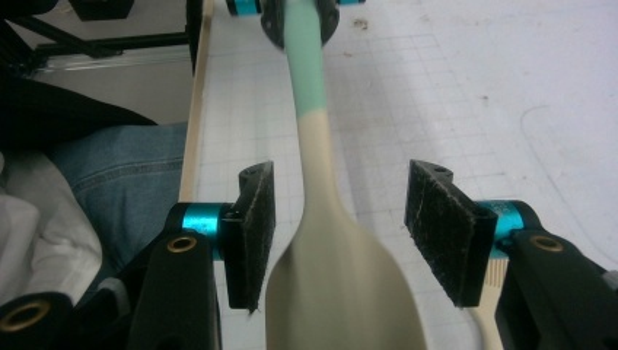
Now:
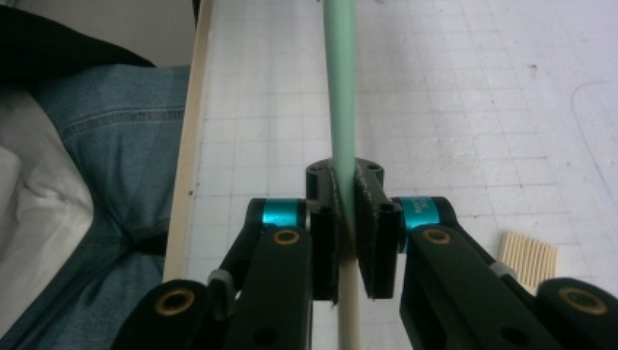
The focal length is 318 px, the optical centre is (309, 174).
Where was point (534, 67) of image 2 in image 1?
[485, 98]
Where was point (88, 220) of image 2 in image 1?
[97, 265]
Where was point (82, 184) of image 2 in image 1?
[92, 232]
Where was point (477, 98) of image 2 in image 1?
[438, 128]
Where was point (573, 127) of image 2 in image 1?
[525, 146]
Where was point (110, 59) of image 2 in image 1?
[116, 120]
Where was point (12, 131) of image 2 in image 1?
[30, 190]
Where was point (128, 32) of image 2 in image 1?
[132, 98]
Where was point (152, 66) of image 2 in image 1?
[154, 124]
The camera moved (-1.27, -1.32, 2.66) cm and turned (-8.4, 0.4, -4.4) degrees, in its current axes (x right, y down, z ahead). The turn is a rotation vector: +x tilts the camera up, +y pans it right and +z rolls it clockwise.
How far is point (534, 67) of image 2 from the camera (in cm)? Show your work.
Match in image 1: (485, 98)
Lens distortion: small
Without the rotation = (485, 98) rotated by (8.4, -0.4, 4.4) degrees = (497, 62)
Shift in x = 497 - 534 = -37 px
Pixels from centre = 497 - 309 = 188 px
Depth = (focal length · move right - pixels from centre · move ahead) / shift = (318 · (-1.27) - 188 · 2.66) / (-37) = (-403.86 - 500.08) / (-37) = -903.94 / (-37) = 24.4 cm
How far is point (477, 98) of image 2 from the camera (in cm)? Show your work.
Match in image 1: (438, 128)
Lens distortion: small
Without the rotation = (438, 128) rotated by (8.4, -0.4, 4.4) degrees = (444, 90)
Shift in x = 444 - 477 = -33 px
Pixels from centre = 444 - 309 = 135 px
Depth = (focal length · move right - pixels from centre · move ahead) / shift = (318 · (-1.27) - 135 · 2.66) / (-33) = (-403.86 - 359.1) / (-33) = -762.96 / (-33) = 23.1 cm
